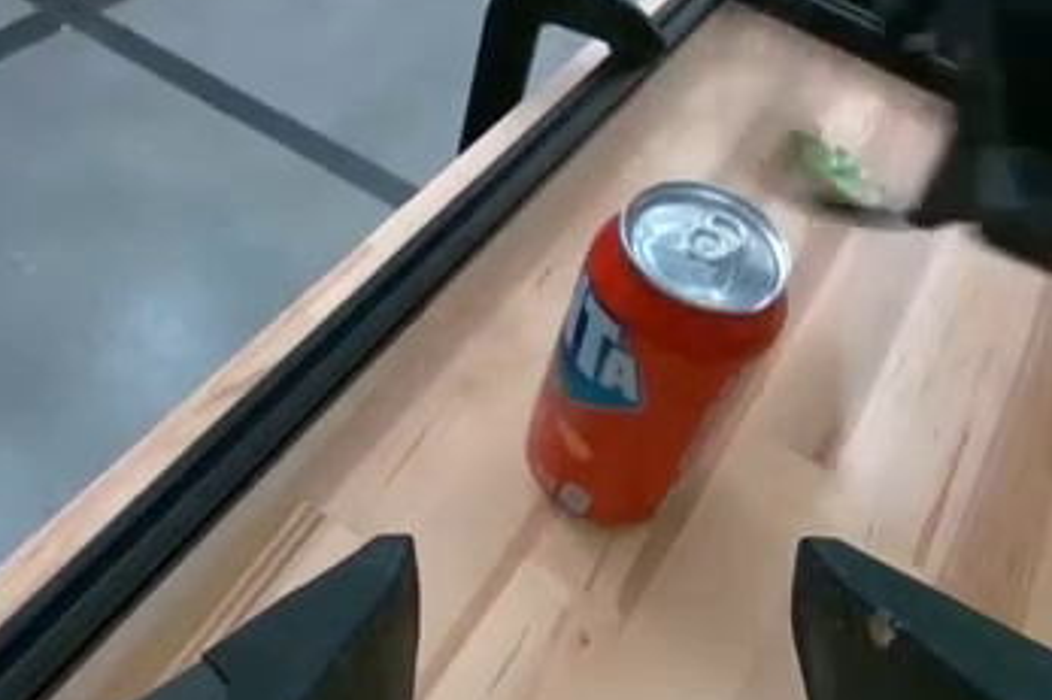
How wide do my fingers need to spread to hold the red can near (674, 322)? Answer in centimetres.
=> 6.0
I want to know how far the red can near (674, 322) is from the camera. Answer in centimetres.
=> 29.6
